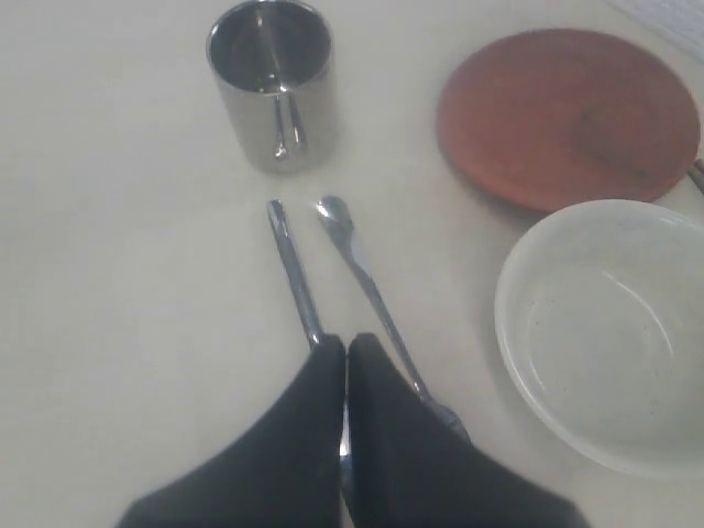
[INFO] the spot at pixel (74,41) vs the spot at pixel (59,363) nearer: spot at pixel (59,363)
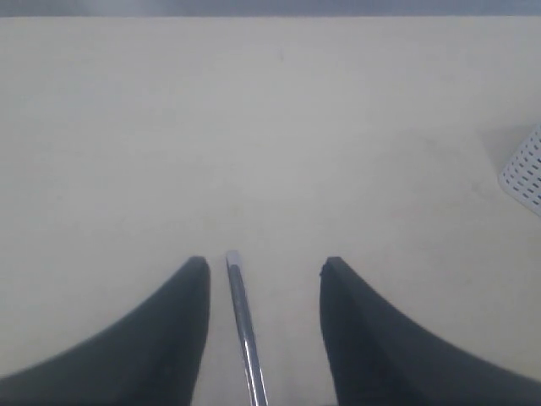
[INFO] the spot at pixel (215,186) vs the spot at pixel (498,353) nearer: spot at pixel (498,353)
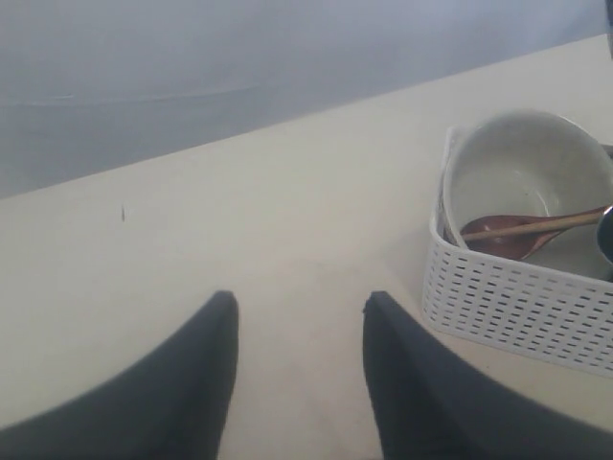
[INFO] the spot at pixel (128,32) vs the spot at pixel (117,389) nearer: spot at pixel (117,389)
